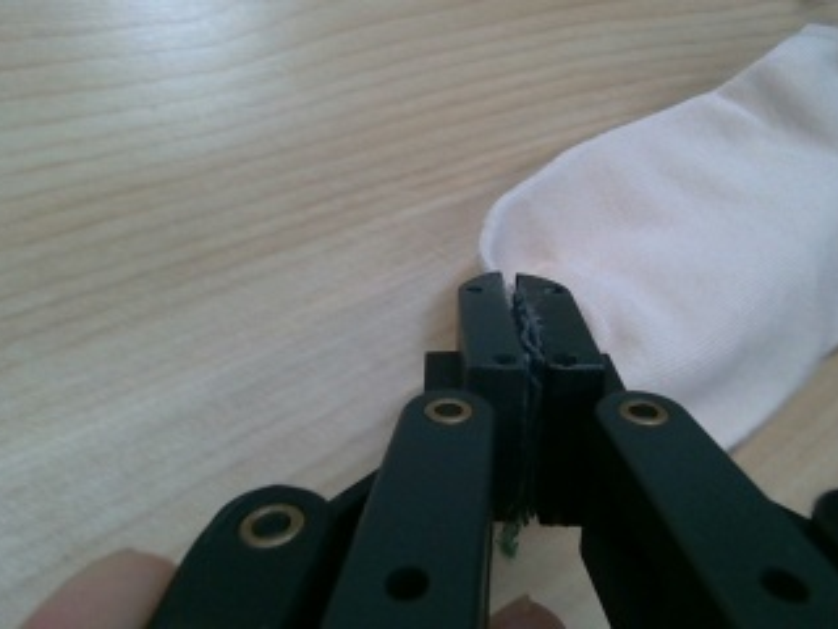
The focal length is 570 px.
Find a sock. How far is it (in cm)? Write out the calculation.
Pixel: (779, 210)
Edge pixels: (687, 103), (829, 351)
Apparent size = √((829 - 687)² + (351 - 103)²) = 286 px
Physical size ≈ 7.8 cm
Distance from the camera = focal length · physical size / apparent size = 570 · 7.8 / 286 = 15.5 cm
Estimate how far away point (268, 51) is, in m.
0.149
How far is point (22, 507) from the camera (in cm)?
8.9
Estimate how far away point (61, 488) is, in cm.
9.1
